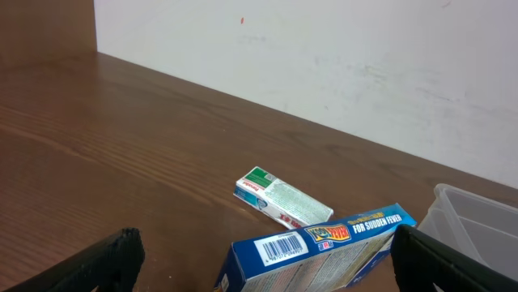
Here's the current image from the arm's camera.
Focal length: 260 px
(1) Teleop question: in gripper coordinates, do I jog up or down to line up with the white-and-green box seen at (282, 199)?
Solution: Down
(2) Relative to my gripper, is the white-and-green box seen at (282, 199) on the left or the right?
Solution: Right
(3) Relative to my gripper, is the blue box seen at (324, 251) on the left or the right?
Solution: Right
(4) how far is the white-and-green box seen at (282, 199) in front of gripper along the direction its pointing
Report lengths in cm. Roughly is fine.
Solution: 19 cm
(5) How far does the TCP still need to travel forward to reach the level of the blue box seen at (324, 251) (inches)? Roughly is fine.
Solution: 2 in
